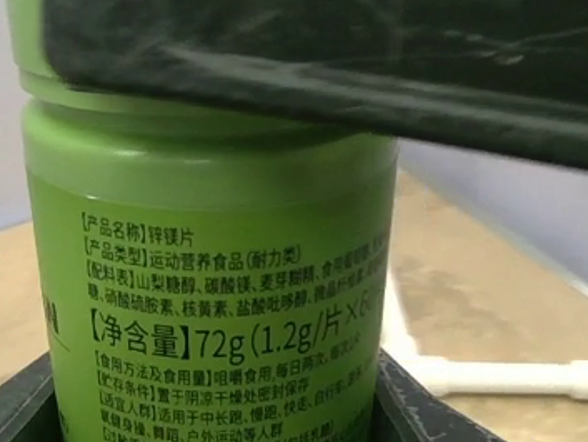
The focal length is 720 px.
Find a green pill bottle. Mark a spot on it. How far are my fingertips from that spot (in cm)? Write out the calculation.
Where the fingertips would meet: at (225, 349), depth ≈ 14.8 cm
Green pill bottle: at (212, 327), depth ≈ 8.3 cm
Forward = object depth − fingertip depth = 8.3 − 14.8 = -6.5 cm
Right of the fingertips ≈ 0.2 cm
Down from the fingertips ≈ -1.3 cm
Distance = √(forward² + right² + down²) = √((-6.5)² + 0.2² + (-1.3)²) = 6.6 cm
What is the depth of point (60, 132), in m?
0.079
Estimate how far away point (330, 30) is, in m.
0.060
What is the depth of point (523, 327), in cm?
69.3
